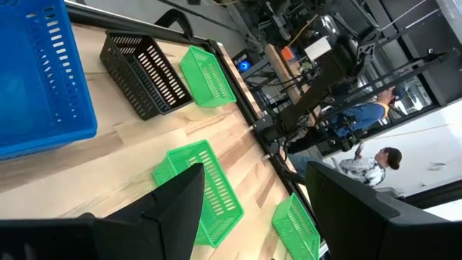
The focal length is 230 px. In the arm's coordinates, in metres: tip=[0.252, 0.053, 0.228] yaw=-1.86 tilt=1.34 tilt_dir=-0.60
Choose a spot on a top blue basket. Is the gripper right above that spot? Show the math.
Top blue basket: at (47, 113)
Going straight down, the gripper lands: below the image
Error right in the image ≈ -0.079 m
Error up in the image ≈ 0.152 m
Image right, in the arm's axes = (cos(yaw), sin(yaw)) = (cos(-1.86), sin(-1.86)) = (-0.285, -0.958)
Image up, in the arm's axes = (-sin(yaw), cos(yaw)) = (0.958, -0.285)
Move = error right × image right + error up × image up = -0.079 × (-0.285, -0.958) + 0.152 × (0.958, -0.285) = (0.168, 0.032) m
Goal = tip + move = (0.252, 0.053) + (0.168, 0.032) = (0.420, 0.085) m
Length of the move = √(0.168² + 0.032²) = 0.171 m
Lined up (within 0.02 m)? 0.171 ≥ 0.02, so no
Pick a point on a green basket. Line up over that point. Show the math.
Green basket: at (221, 214)
Going straight down, the gripper lands: below the image
Error right in the image ≈ 0.226 m
Error up in the image ≈ 0.149 m
Image right, in the arm's axes = (cos(yaw), sin(yaw)) = (cos(-1.86), sin(-1.86)) = (-0.285, -0.958)
Image up, in the arm's axes = (-sin(yaw), cos(yaw)) = (0.958, -0.285)
Move = error right × image right + error up × image up = 0.226 × (-0.285, -0.958) + 0.149 × (0.958, -0.285) = (0.078, -0.259) m
Goal = tip + move = (0.252, 0.053) + (0.078, -0.259) = (0.330, -0.206) m
Length of the move = √(0.078² + (-0.259)²) = 0.270 m
Lined up already (within 0.02 m)? 0.270 ≥ 0.02, so no
